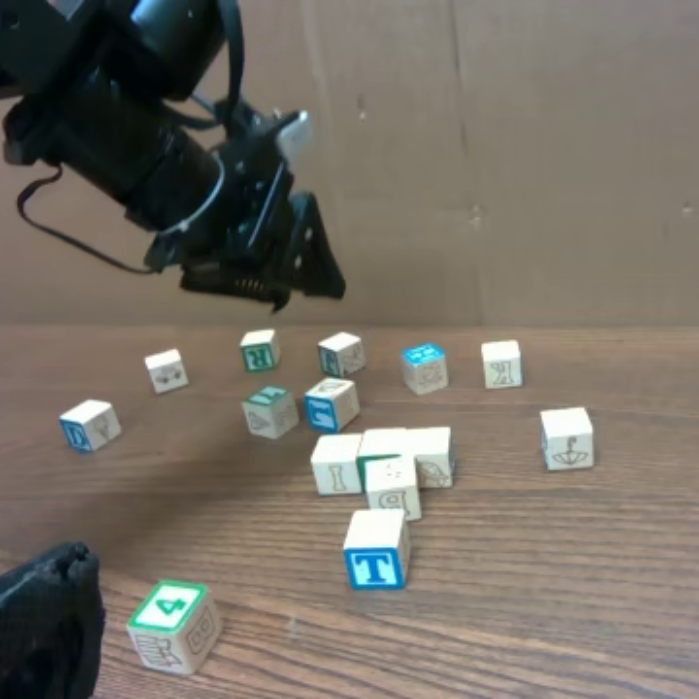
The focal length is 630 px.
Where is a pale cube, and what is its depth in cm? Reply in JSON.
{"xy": [90, 420], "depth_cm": 51.2}
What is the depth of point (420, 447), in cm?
41.3
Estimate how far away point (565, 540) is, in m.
0.357
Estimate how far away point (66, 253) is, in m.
0.810
